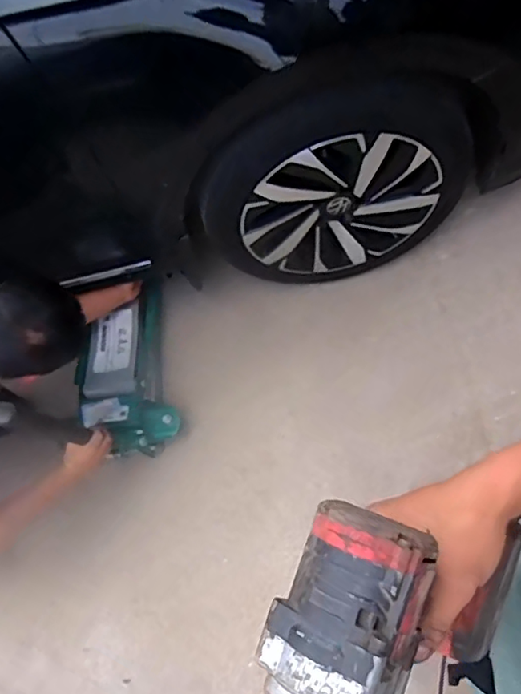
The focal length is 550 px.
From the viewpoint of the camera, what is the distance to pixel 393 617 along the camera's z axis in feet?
0.829

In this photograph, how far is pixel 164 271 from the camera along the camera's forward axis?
1548mm

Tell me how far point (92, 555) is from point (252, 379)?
61.4 cm

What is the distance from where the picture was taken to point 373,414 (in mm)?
1444

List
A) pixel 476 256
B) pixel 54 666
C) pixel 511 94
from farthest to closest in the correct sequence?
pixel 476 256 → pixel 54 666 → pixel 511 94

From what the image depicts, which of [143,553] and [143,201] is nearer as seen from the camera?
[143,201]

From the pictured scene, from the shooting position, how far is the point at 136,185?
122.3cm

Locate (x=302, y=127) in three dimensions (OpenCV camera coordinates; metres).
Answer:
(0.085, -0.409, 1.105)

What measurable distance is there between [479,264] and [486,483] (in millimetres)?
1286

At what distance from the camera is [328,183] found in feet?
4.154

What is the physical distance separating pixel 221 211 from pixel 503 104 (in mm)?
613

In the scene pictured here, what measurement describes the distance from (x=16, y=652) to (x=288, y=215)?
4.091 feet

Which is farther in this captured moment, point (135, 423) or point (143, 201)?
point (135, 423)

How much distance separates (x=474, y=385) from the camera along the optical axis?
1402mm

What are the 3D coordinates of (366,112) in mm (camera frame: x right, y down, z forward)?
(205, -435, 1091)

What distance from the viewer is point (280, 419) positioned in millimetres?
1481

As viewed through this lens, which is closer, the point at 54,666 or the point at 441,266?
the point at 54,666

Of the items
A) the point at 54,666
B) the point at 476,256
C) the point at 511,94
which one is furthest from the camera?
the point at 476,256

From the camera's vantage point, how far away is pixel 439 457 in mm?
1351

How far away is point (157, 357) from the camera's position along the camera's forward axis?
4.922 feet

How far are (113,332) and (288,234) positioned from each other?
1.754 feet

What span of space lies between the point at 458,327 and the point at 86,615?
1219 millimetres

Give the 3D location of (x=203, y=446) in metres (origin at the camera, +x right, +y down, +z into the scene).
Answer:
(-0.148, 0.268, 1.447)
